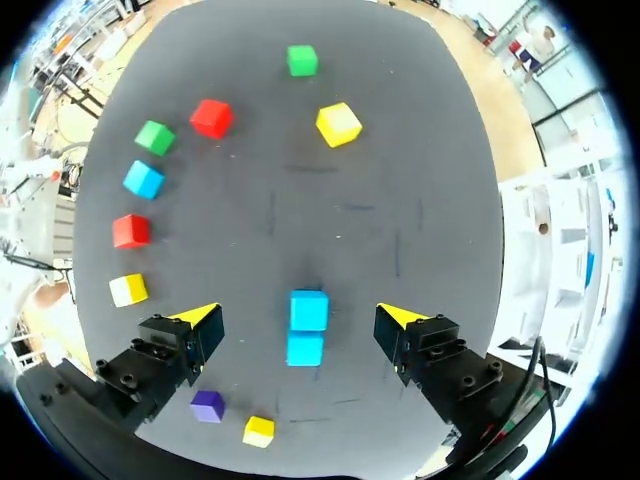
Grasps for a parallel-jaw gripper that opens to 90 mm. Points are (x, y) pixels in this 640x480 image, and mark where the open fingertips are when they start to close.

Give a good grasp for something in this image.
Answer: [[278, 304], [334, 307]]

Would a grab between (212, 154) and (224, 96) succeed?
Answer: Yes

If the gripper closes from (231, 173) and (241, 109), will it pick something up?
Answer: No

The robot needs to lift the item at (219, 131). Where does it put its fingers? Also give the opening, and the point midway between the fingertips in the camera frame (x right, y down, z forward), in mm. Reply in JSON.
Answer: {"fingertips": [[202, 146], [229, 103]], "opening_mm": 61, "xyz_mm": [-100, -121, 195]}

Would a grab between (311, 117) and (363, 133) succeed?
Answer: Yes

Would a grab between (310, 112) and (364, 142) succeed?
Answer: Yes

